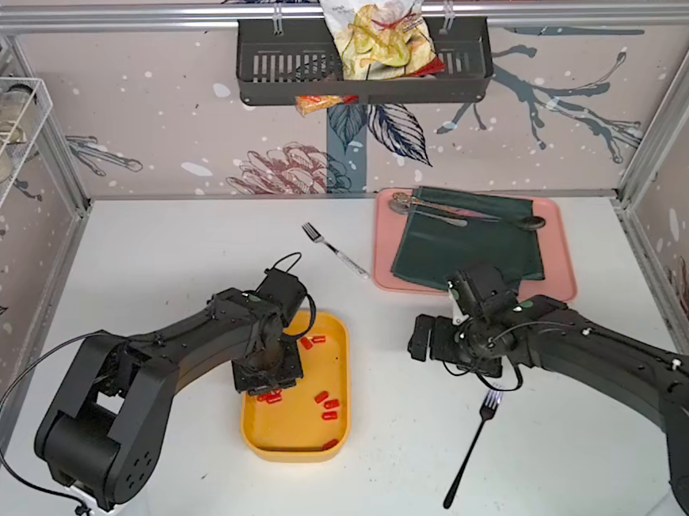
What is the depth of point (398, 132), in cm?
118.4
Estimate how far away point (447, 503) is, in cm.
83.5
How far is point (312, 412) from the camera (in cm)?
92.3
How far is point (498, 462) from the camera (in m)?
0.872
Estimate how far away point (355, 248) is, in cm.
113.4
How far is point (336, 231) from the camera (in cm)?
117.8
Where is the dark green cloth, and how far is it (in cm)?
(432, 249), 114.9 cm
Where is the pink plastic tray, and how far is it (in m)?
(557, 285), 1.079 m
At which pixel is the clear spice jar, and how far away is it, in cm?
(14, 107), 87.7 cm
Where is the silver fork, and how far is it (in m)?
(362, 271), 1.101 m
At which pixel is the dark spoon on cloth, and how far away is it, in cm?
(405, 202), 120.9 cm
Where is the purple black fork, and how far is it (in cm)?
(492, 401), 92.8 cm
